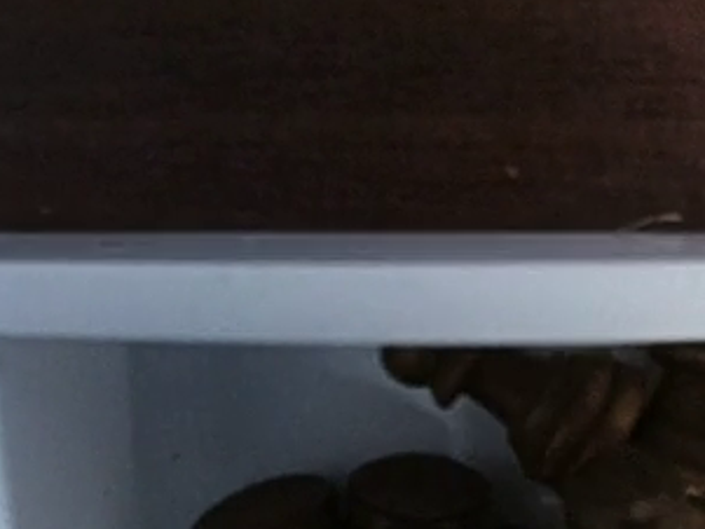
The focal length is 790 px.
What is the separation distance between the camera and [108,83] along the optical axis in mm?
95

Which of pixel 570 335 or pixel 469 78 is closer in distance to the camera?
pixel 570 335

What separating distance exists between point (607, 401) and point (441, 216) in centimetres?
3.0

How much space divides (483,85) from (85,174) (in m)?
0.051

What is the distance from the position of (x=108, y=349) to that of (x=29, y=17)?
0.148ft

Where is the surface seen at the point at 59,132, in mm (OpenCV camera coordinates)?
(-38, -17, 97)

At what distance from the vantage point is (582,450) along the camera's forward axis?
78 mm

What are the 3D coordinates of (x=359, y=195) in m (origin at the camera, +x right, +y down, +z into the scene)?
(0.001, -0.008, 0.094)

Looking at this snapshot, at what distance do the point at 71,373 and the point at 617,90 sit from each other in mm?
75

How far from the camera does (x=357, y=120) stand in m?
0.093

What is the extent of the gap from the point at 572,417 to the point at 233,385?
4.1cm

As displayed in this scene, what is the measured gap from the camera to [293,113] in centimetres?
9.4

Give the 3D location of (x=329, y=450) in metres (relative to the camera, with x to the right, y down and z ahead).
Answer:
(-0.003, 0.023, 0.096)

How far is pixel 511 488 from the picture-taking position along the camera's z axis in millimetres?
92

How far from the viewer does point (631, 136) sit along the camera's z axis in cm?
9.1

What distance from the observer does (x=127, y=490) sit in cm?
9.8

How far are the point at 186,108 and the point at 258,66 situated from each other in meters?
0.010

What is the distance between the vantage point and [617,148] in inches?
3.58

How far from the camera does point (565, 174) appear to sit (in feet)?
0.301

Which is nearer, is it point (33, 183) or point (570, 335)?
point (570, 335)

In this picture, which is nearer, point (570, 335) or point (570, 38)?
point (570, 335)
